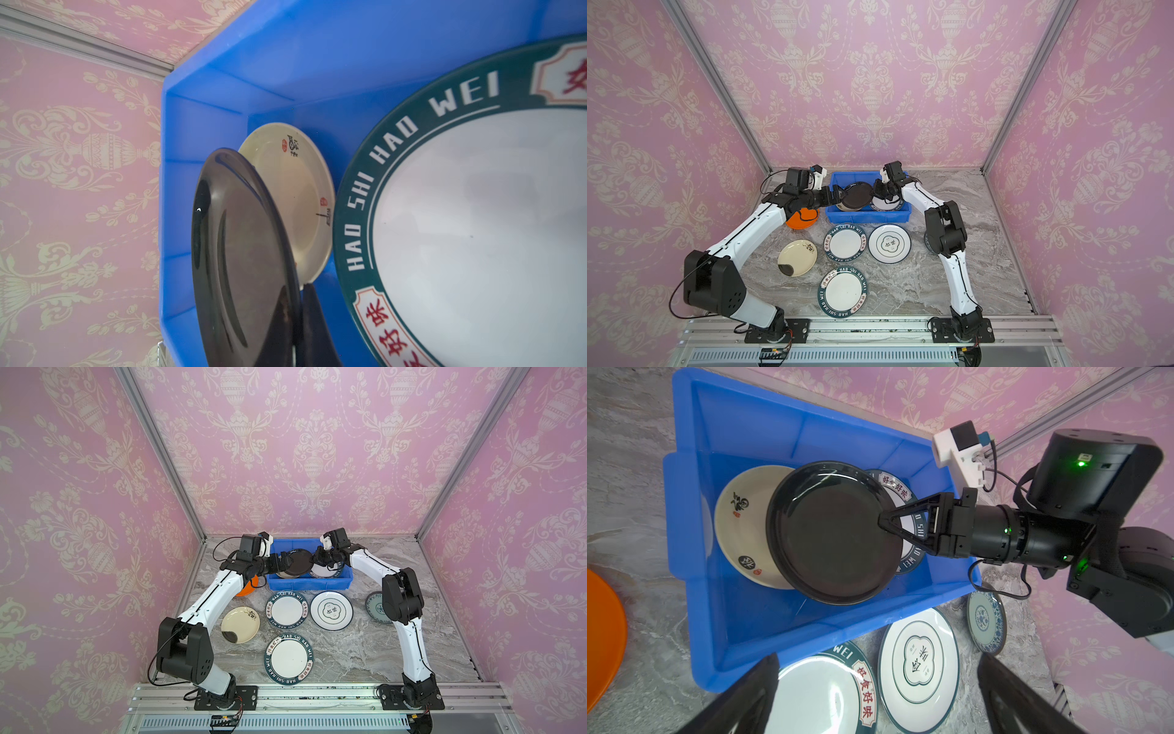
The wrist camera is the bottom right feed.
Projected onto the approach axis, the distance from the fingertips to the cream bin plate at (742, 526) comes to 0.16 meters.
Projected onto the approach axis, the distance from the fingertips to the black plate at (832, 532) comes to 0.16 meters.
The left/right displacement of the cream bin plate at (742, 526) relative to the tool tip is 0.15 meters to the left.
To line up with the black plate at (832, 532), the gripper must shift left.
